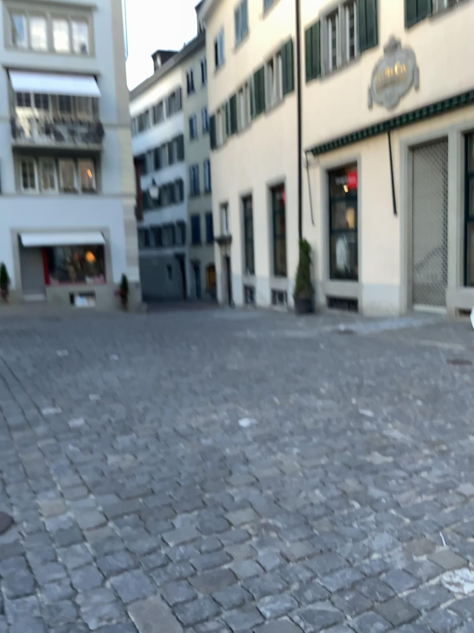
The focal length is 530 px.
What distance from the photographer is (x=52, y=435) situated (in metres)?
3.80

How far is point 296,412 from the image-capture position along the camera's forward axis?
14.0 feet

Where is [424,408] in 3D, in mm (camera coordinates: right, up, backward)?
(1530, -797, -4309)

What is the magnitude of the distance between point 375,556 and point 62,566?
1310 mm

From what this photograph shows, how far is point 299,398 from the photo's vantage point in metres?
4.66

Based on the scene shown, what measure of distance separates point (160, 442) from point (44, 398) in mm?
1619

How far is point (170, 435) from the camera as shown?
12.4ft

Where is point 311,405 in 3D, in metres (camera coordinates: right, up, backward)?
(0.63, -0.80, -4.45)

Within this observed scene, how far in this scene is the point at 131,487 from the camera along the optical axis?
2936mm

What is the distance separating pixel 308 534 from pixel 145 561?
737 mm

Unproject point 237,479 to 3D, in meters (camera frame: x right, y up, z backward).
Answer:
(0.01, -0.96, -3.02)

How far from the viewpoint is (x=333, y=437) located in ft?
12.1

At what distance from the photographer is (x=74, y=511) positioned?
105 inches

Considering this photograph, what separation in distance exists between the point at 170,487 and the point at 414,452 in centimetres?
158

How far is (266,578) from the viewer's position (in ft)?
6.88

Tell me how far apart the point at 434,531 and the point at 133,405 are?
8.91 feet

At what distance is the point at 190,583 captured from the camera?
6.78 feet
